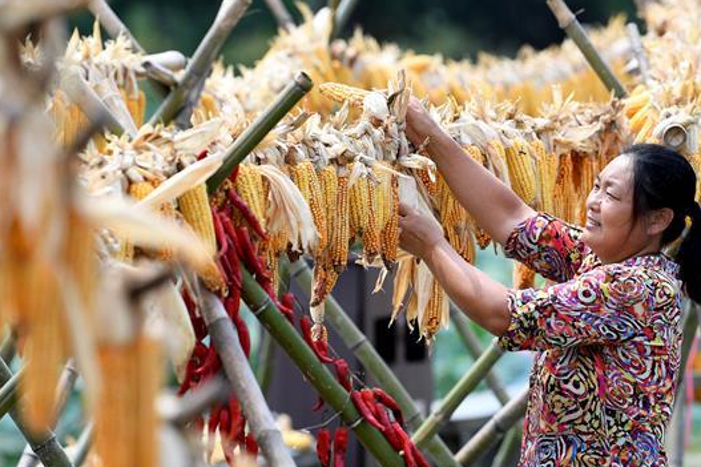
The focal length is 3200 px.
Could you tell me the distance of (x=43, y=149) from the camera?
3.12m

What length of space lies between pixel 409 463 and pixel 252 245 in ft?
1.67

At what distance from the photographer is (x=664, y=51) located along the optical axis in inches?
376

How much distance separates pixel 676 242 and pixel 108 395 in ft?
12.2

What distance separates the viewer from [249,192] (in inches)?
238

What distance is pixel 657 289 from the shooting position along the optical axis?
626 cm

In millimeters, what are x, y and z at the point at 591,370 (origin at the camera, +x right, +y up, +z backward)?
(481, -274, -6379)

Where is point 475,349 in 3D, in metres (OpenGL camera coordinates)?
(0.44, -0.40, -11.16)

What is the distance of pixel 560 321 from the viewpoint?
240 inches

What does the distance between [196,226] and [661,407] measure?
4.40 feet

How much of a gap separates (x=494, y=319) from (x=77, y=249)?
9.51ft

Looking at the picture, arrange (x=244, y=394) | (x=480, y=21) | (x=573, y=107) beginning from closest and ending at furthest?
(x=244, y=394), (x=573, y=107), (x=480, y=21)

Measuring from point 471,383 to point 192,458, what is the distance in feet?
17.3

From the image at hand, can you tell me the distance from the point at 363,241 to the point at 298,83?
0.88m

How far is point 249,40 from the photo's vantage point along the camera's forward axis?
56.4 m

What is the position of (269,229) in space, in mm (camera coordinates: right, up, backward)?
(-157, 8, -6196)

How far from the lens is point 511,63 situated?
525 inches

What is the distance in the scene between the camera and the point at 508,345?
618 cm

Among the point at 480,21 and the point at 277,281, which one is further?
the point at 480,21

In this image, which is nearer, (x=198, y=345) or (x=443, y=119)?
(x=198, y=345)

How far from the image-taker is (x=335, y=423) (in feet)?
38.0

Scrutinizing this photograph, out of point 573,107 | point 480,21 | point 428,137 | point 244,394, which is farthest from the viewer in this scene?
point 480,21

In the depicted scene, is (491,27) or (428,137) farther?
(491,27)
